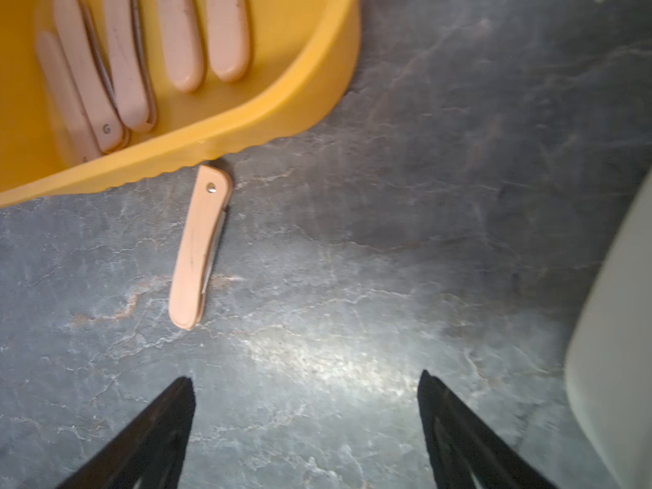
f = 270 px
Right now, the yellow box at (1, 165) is 22.4 centimetres from the gripper tips.
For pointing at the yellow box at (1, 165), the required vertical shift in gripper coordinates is up.
